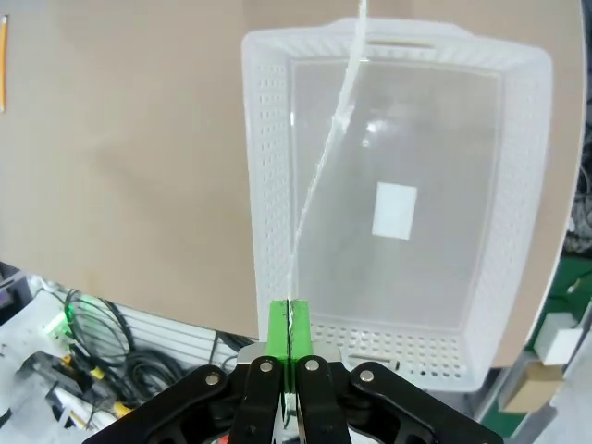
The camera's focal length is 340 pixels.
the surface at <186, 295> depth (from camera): 401 millimeters
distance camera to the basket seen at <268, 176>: 259 millimeters
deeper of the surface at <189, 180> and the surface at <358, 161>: the surface at <189, 180>
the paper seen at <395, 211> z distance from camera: 299 millimeters
